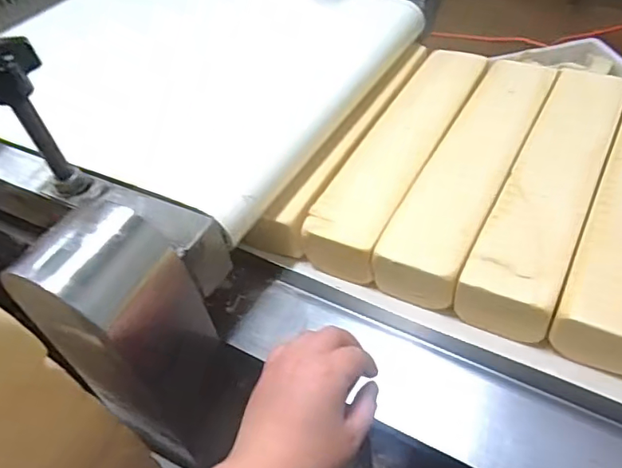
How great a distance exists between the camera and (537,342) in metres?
0.42

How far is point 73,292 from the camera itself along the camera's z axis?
1.143ft

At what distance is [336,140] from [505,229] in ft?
0.69

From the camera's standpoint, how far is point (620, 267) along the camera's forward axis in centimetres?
40.4

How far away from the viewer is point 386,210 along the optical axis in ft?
1.60

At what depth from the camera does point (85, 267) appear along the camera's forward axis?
36.1 centimetres

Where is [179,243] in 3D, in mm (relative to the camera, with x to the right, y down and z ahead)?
(-102, 8, 412)

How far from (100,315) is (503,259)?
30.8 centimetres

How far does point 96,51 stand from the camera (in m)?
0.83

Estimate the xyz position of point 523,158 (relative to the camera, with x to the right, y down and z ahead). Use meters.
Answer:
(0.214, -0.076, 0.516)

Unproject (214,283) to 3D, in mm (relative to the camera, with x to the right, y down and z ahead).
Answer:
(-82, 42, 454)

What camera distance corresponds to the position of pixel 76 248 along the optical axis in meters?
0.37

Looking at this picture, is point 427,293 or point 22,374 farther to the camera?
point 427,293

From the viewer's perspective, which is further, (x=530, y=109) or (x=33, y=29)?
(x=33, y=29)

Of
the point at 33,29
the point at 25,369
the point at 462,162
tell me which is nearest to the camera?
the point at 25,369

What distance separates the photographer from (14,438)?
1.047ft

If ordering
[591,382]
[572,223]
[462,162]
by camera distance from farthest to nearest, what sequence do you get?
[462,162] > [572,223] > [591,382]

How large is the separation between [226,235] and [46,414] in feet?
0.61

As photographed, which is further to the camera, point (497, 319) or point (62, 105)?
point (62, 105)

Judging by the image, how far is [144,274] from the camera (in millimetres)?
377

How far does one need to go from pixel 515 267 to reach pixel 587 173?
14.8 centimetres

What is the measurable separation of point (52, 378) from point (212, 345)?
0.479 ft

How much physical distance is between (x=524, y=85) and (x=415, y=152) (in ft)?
0.59
